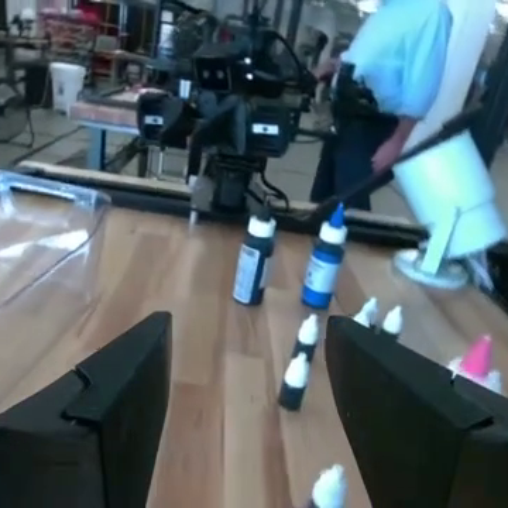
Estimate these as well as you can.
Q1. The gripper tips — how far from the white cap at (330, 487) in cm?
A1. I estimate 19.4 cm.

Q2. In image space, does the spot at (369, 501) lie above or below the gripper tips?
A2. The spot at (369, 501) appears below the gripper tips in the photo.

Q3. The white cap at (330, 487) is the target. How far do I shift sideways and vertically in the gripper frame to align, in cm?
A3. The gripper should go 5.5 cm right and 15.6 cm down.

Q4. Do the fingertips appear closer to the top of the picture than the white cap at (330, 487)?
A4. Yes.

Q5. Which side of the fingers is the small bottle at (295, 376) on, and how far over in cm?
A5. Estimate: 5.1 cm right.

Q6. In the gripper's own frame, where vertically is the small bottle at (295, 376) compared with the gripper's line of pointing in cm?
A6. Offset is 15.4 cm down.

